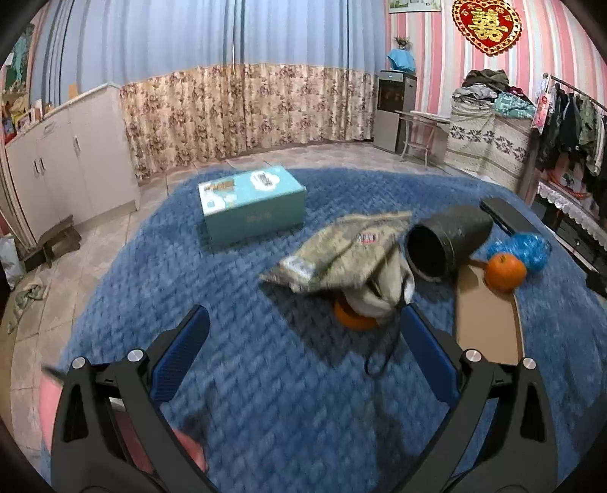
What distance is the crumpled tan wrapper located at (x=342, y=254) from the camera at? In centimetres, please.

17.6 centimetres or so.

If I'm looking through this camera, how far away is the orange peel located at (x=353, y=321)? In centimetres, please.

Close to 16.0 centimetres.

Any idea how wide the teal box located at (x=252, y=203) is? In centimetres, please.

Roughly 11.2 centimetres.

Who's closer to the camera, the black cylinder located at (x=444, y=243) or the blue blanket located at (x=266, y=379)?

Looks like the blue blanket.

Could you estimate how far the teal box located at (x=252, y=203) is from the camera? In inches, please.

It's 9.1 inches away.

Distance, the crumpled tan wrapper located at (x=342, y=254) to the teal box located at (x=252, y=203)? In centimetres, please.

Approximately 10.8 centimetres.

